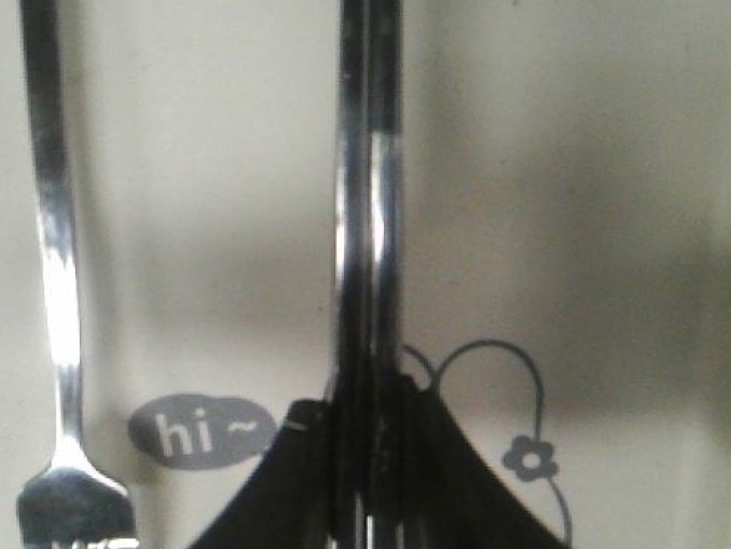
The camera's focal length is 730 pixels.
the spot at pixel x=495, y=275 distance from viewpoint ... 151 millimetres
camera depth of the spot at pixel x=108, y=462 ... 161 millimetres
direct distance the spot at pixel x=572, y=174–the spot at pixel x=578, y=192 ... 4 millimetres
